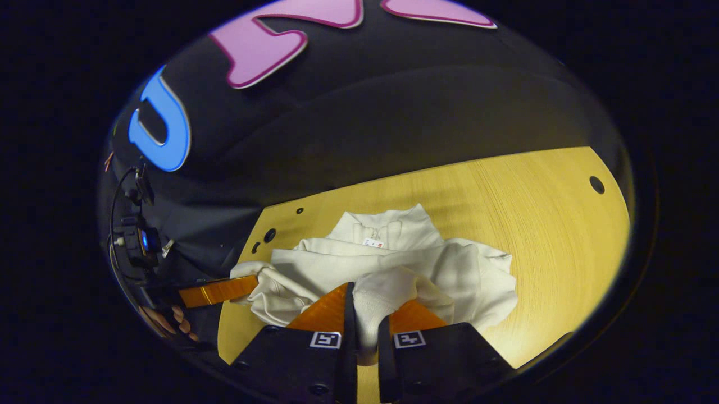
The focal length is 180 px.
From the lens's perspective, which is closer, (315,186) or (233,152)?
(233,152)

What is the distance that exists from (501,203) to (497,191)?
0.032 metres

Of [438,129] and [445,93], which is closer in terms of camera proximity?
[445,93]

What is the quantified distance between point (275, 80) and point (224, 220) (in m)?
0.617

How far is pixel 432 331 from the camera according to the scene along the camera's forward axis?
62mm

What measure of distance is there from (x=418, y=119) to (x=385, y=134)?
6.1 centimetres

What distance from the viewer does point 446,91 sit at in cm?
16.9

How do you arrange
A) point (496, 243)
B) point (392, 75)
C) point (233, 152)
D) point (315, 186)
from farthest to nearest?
1. point (315, 186)
2. point (233, 152)
3. point (496, 243)
4. point (392, 75)

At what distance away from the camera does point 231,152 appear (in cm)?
27.0

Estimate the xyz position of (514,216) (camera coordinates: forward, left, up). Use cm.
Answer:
(21.6, -25.4, -1.9)

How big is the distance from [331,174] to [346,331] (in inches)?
13.78

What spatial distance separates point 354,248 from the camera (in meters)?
0.279

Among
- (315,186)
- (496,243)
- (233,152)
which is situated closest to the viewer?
(496,243)

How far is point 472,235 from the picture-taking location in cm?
24.0

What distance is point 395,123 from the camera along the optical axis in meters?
0.239

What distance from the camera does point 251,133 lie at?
232 millimetres

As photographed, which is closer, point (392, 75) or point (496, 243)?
point (392, 75)

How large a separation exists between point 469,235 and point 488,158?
21.7cm

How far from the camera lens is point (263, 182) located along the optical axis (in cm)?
39.2

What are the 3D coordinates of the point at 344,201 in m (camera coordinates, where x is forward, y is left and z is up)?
(0.425, 0.038, 0.015)

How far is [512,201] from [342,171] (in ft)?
1.129

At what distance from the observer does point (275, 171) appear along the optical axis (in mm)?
350

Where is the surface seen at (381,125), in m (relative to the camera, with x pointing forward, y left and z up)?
(0.244, -0.031, 0.138)
